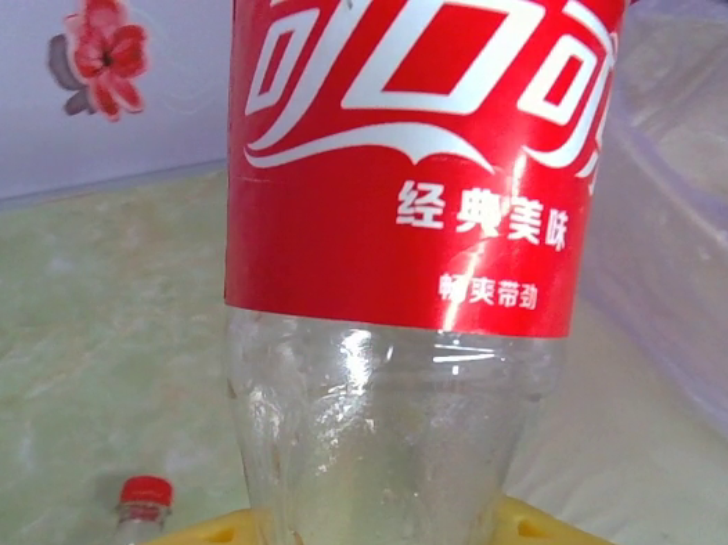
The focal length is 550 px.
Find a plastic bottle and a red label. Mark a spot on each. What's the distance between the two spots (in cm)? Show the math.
Plastic bottle: pixel (400, 289), depth ≈ 6.9 cm
Red label: pixel (415, 137), depth ≈ 6.6 cm
Difference in the image plane ≈ 1.8 cm
Depth difference = 6.9 - 6.6 = 0.3 cm
Distance = √(difference in the image plane² + depth difference²) = √(1.8² + 0.3²) = 1.8 cm
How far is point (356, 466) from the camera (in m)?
0.073
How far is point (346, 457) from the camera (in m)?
0.073
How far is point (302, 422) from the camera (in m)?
0.074
